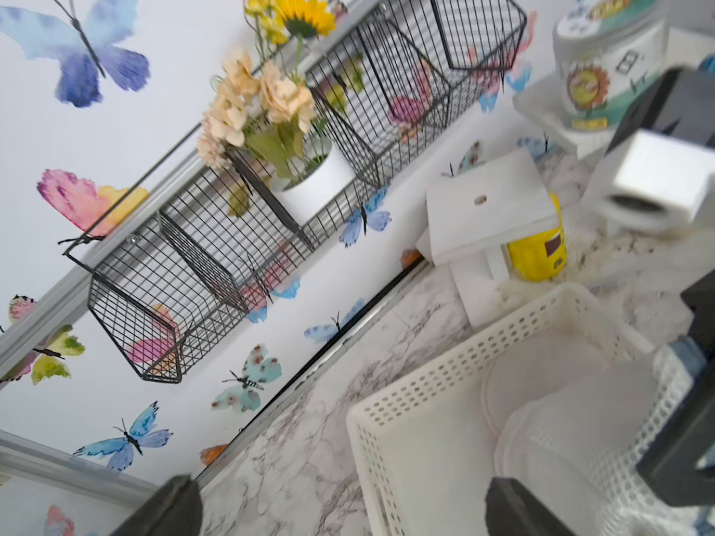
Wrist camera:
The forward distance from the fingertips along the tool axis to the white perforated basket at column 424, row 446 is 28 centimeters.
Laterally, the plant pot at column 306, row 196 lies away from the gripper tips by 4 centimeters left.
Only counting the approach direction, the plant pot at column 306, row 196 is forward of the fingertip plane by 32 centimeters.
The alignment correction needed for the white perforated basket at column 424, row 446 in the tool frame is 12 centimeters right and 30 centimeters down.
